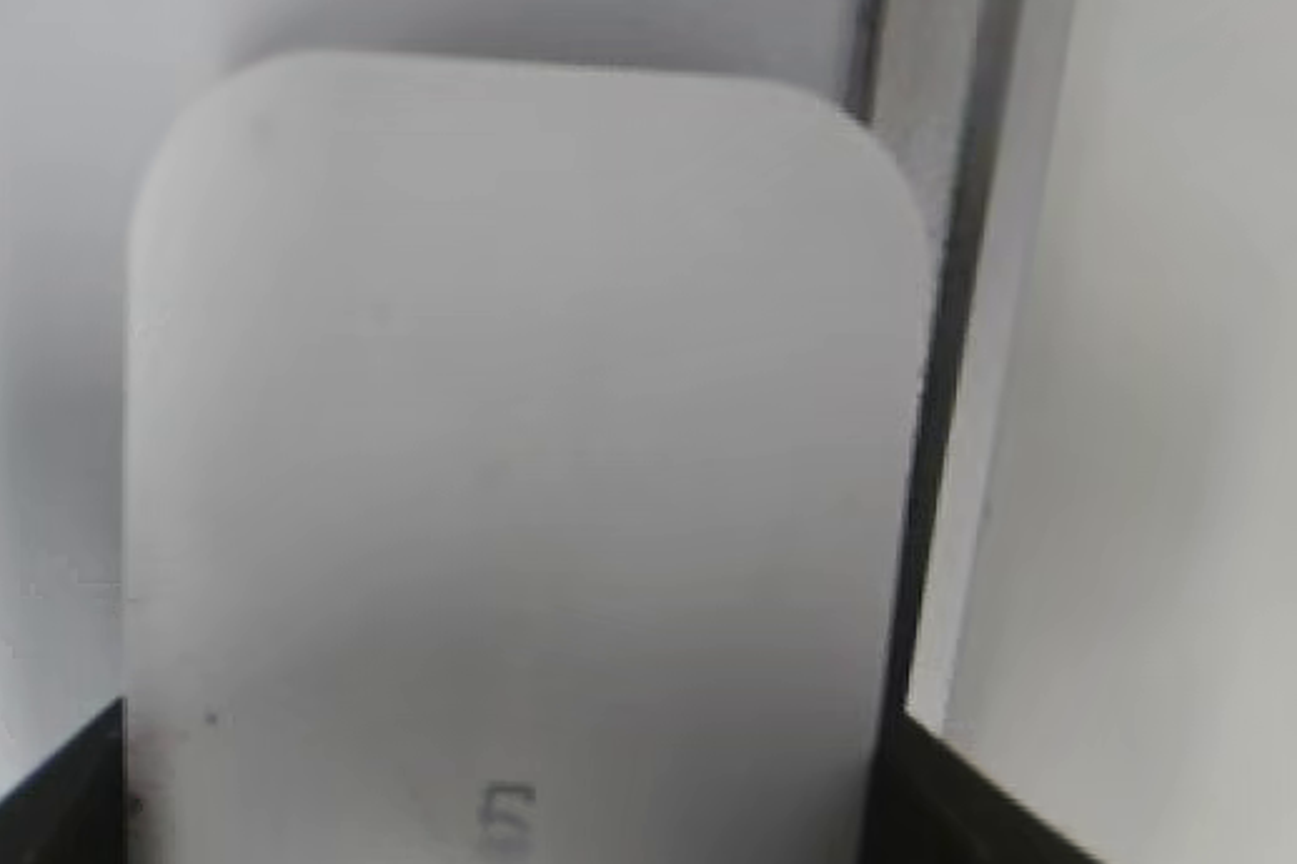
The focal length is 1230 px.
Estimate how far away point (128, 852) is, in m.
0.099
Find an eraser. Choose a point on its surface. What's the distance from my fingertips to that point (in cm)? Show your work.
Where the fingertips would meet: pixel (489, 770), depth: about 12.1 cm
Eraser: pixel (519, 584), depth: about 9.4 cm
Forward = object depth - fingertip depth = 9.4 - 12.1 = -2.7 cm
Right of the fingertips: about 0.3 cm
Down from the fingertips: about -2.0 cm
Total distance = sqrt(forward^2 + right^2 + down^2) = sqrt((-2.7)^2 + 0.3^2 + (-2.0)^2) = 3.4 cm
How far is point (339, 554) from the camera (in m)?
0.093
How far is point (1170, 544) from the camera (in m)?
0.142
